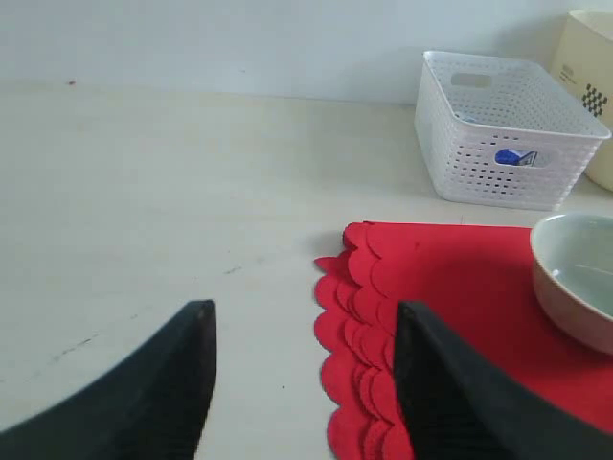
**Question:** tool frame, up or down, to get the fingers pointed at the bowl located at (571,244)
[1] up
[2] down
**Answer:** 2

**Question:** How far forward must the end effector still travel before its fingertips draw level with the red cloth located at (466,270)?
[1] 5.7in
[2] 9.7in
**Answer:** 2

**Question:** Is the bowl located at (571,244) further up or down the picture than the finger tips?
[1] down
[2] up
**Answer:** 2

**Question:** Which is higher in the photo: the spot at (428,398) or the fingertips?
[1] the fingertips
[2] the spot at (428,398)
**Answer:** 1

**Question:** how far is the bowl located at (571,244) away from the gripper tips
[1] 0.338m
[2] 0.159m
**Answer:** 1

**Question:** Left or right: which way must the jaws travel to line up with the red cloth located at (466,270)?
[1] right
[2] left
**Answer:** 1

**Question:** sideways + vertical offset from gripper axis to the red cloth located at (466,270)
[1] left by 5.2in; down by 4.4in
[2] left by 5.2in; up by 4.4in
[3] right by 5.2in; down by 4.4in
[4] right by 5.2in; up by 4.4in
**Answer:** 3

